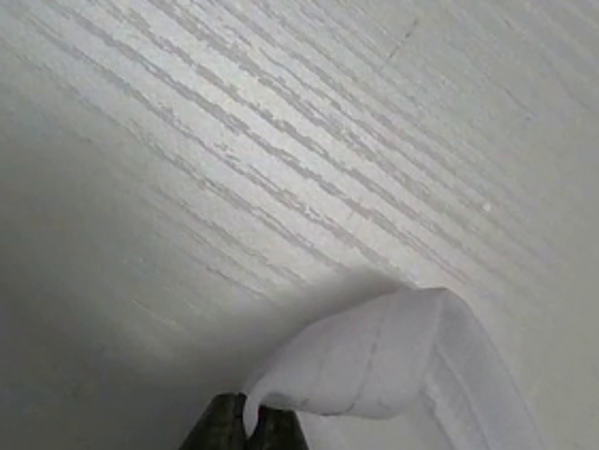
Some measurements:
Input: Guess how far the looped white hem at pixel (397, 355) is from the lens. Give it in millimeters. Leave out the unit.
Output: 152
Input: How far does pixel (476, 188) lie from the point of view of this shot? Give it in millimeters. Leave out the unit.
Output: 155
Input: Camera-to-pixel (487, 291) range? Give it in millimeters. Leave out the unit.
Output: 157
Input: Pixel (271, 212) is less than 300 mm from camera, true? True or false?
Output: True
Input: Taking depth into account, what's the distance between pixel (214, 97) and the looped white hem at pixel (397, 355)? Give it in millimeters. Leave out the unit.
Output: 56
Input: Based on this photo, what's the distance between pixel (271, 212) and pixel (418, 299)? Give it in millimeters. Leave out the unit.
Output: 32
